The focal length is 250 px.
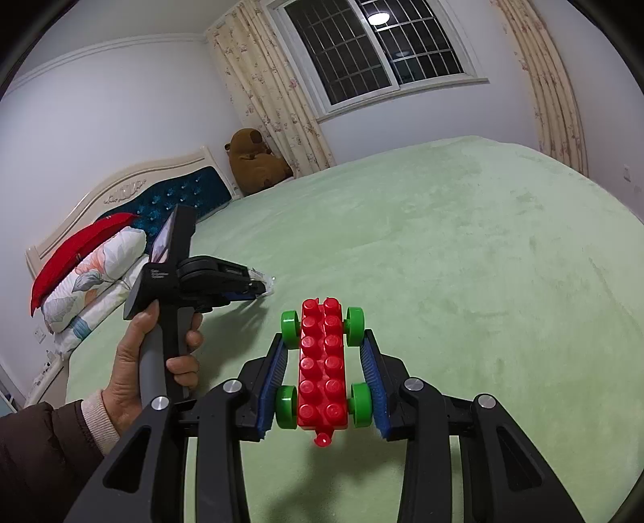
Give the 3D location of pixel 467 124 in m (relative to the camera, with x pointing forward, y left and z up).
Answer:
(1.341, -1.057, 1.154)

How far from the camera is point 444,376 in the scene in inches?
4.96

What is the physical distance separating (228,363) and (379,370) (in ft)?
0.584

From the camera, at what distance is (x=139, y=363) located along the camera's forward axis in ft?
0.500

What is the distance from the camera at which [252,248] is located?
0.522 meters

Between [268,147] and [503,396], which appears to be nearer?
[503,396]

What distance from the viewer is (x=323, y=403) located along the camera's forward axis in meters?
0.090

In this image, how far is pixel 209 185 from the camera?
1.727 metres

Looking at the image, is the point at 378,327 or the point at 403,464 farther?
the point at 378,327

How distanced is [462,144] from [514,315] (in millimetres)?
980

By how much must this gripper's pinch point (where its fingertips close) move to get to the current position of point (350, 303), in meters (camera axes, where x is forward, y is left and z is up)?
(0.097, -0.022, 0.015)

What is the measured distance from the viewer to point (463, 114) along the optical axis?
51.77 inches

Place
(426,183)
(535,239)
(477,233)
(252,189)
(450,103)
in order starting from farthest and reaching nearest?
(252,189) > (450,103) > (426,183) > (477,233) > (535,239)

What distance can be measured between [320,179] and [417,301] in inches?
41.56

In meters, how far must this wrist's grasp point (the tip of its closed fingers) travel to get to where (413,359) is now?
0.060

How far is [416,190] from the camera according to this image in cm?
44.7

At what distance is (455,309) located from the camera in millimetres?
166

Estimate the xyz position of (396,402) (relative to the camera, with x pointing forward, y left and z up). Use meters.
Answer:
(0.071, -0.023, -0.040)

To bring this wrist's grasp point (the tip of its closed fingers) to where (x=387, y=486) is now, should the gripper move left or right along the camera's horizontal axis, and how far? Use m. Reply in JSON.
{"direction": "right", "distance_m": 0.029}

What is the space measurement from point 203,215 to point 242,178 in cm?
55.9

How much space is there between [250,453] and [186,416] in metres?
0.090

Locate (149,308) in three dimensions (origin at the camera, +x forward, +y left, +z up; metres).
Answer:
(0.168, 0.145, -0.024)

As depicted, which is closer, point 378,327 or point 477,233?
point 378,327

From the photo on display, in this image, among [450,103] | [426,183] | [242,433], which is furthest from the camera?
[450,103]

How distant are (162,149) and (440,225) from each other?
204.2 cm

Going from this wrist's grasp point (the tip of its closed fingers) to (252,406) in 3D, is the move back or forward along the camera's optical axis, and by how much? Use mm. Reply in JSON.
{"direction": "back", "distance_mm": 59}

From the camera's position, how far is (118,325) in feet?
1.708
